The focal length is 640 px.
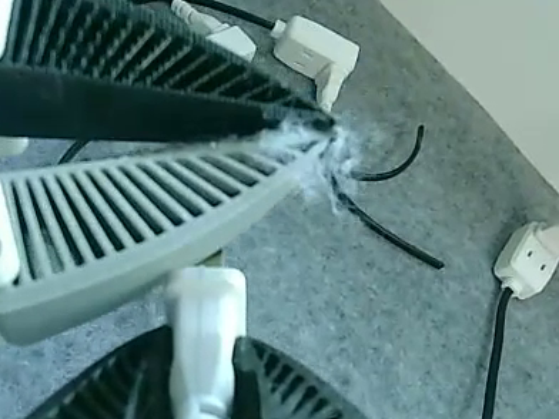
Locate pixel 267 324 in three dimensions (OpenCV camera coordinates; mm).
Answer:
(-7, 63, 353)

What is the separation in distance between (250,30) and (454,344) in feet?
0.886

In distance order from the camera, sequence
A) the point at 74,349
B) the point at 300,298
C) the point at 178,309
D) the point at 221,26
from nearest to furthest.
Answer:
the point at 178,309
the point at 74,349
the point at 300,298
the point at 221,26

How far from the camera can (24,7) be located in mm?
125

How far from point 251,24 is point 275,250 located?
20.0 cm

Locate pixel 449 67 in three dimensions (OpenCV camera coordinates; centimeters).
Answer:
(14.1, -11.8, 54.6)

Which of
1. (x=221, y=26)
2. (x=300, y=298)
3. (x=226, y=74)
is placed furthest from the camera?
(x=221, y=26)

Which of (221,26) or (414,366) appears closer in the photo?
(414,366)

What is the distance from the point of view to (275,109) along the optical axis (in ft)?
0.462

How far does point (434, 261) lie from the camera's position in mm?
449

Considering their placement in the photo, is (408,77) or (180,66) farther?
(408,77)

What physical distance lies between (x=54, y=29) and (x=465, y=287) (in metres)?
0.386

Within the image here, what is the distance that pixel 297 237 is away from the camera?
400 millimetres

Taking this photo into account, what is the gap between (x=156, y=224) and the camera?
0.120 m

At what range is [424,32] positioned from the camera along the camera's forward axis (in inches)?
21.34

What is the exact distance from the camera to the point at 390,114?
0.527 metres

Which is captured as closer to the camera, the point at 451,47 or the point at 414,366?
the point at 414,366

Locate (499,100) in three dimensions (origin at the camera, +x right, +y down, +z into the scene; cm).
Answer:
(17.8, -8.8, 53.3)

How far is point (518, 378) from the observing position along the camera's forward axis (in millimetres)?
434

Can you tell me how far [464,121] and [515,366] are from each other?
0.702 feet

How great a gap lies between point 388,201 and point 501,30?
163 mm

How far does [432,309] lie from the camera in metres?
0.427

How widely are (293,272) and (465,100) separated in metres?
0.259
